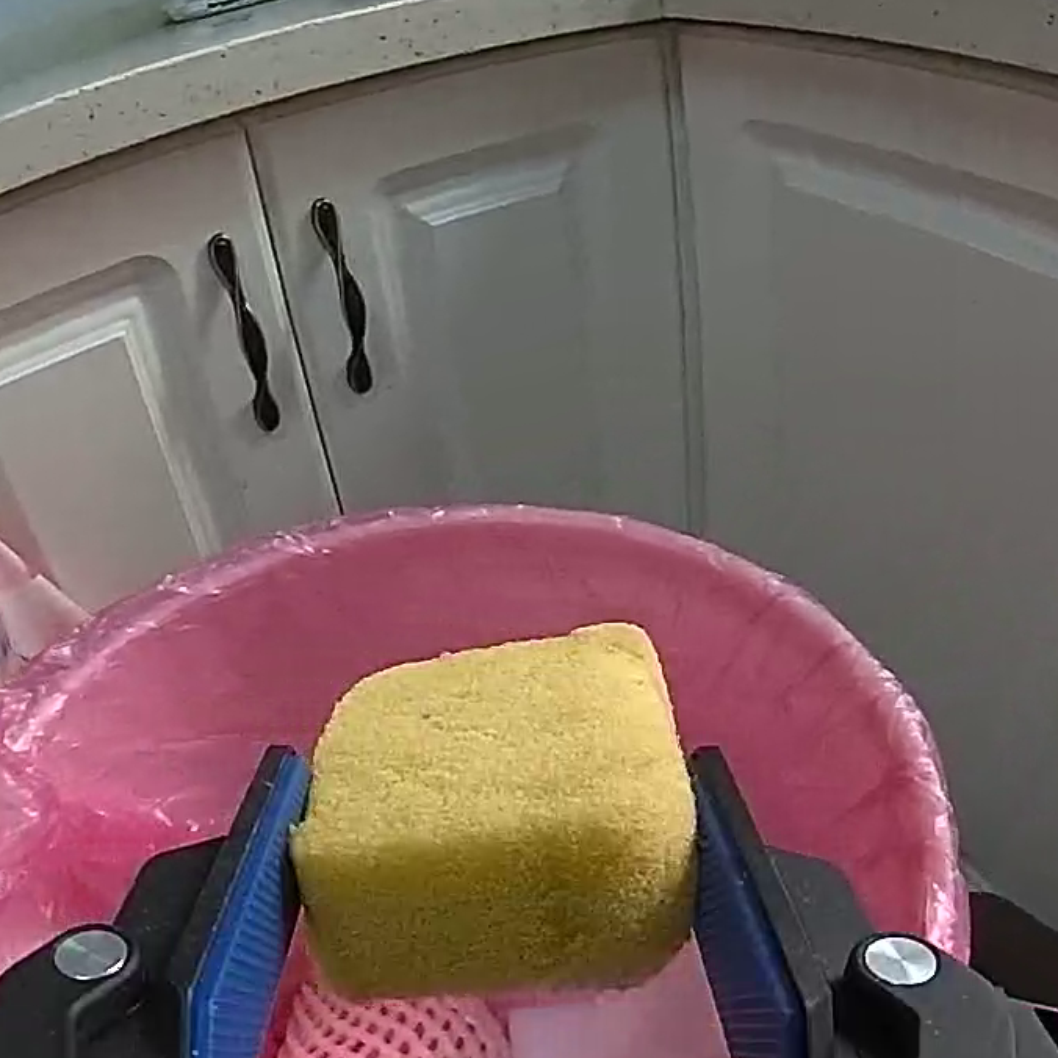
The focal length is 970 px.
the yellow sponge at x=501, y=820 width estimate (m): 0.045
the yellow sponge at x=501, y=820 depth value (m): 0.101
